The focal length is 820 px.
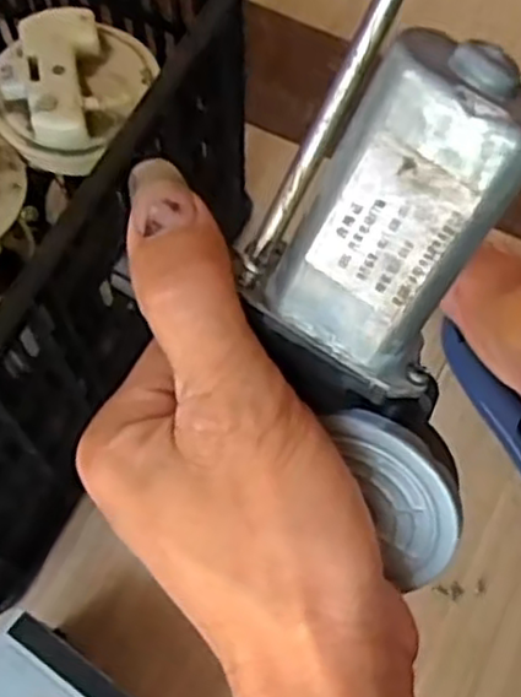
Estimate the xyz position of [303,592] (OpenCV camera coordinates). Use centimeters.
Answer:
(1.0, 5.7, 18.6)

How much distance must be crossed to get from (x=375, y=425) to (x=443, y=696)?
1.760ft

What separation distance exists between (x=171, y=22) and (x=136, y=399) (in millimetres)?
556

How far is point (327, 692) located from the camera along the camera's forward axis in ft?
0.589

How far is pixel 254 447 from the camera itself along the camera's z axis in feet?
0.619

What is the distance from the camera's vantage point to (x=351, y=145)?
17.8 cm

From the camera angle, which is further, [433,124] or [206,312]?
[206,312]

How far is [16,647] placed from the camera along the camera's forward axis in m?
0.566

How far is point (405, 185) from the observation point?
0.575 feet

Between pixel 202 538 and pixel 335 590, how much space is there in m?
0.034

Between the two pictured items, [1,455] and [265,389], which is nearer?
[265,389]

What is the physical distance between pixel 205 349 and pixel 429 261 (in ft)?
0.176

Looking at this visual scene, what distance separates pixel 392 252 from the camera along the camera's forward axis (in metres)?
0.183

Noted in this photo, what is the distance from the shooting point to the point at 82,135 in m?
0.581

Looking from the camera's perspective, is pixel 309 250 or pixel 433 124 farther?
pixel 309 250

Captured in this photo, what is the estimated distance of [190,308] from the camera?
0.193m

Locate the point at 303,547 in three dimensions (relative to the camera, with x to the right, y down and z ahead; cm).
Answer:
(1.0, 4.7, 18.7)

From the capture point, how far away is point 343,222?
0.184 m

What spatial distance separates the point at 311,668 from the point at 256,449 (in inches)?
2.06

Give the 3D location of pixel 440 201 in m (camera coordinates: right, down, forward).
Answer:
(0.037, -0.029, 0.174)

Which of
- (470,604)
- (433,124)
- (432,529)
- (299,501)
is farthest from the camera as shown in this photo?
(470,604)

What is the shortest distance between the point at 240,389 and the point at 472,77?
8.0 centimetres

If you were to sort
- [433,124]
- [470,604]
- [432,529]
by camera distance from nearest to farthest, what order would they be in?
1. [433,124]
2. [432,529]
3. [470,604]
